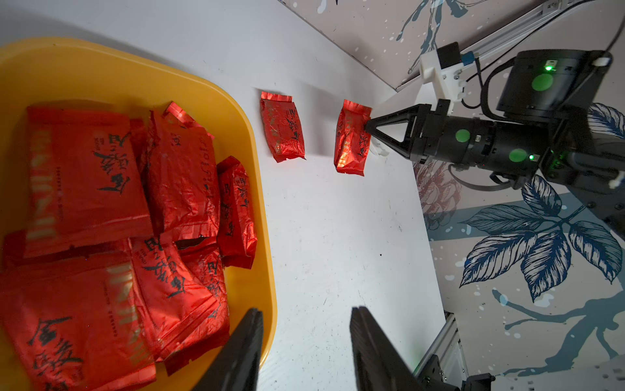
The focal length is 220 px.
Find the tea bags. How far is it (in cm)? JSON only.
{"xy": [101, 190], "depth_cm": 14.1}
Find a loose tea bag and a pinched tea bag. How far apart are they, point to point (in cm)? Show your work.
Loose tea bag: at (283, 130), depth ~ 31.5 cm
Pinched tea bag: at (351, 142), depth ~ 33.1 cm
Offset across the image ~ 10.2 cm
Depth offset = 33.1 - 31.5 = 1.6 cm
Distance = sqrt(offset across the image**2 + depth offset**2) = sqrt(10.2**2 + 1.6**2) = 10.3 cm
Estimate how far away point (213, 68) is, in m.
0.282
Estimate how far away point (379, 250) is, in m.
0.473
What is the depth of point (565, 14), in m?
0.536
